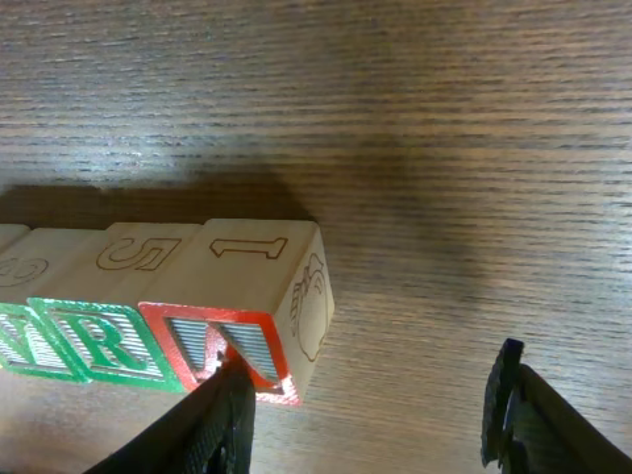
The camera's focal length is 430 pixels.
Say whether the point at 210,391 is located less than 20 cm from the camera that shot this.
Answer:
yes
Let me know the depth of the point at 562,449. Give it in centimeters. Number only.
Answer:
5.9
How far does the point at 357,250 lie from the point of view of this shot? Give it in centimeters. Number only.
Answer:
10.4
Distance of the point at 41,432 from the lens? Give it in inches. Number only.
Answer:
9.4
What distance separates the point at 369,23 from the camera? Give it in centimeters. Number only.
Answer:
7.4
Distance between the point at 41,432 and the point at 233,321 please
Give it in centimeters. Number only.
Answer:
22.1
